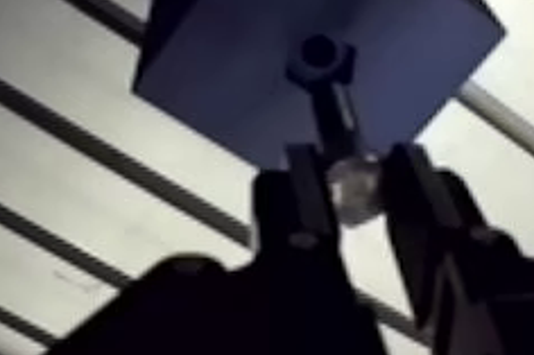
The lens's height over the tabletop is 28.2 cm.
